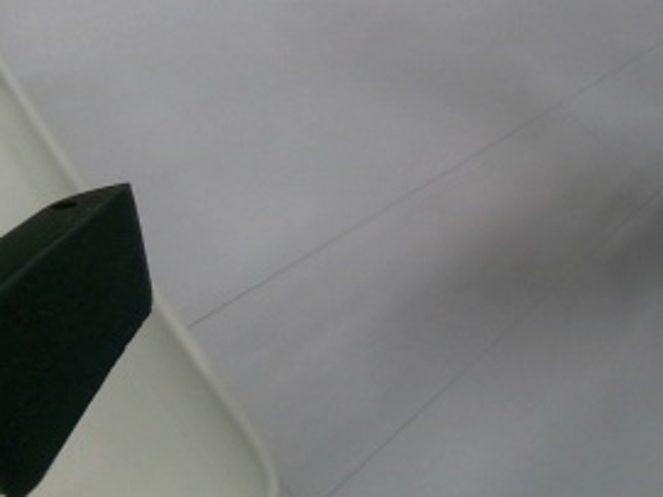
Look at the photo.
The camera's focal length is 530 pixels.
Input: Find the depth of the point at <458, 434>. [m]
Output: The distance between the lens and the point at <458, 434> is 0.234 m.
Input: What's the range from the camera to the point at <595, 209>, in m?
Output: The distance between the lens and the point at <595, 209> is 0.325 m.
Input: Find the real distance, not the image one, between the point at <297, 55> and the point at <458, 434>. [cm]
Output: As the crow flies, the point at <297, 55> to the point at <458, 434> is 24.9 cm.
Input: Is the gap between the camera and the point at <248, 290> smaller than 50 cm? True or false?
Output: true
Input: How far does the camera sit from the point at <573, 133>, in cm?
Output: From the lens, the point at <573, 133> is about 36.0 cm away.
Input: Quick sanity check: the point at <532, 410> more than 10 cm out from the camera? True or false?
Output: true
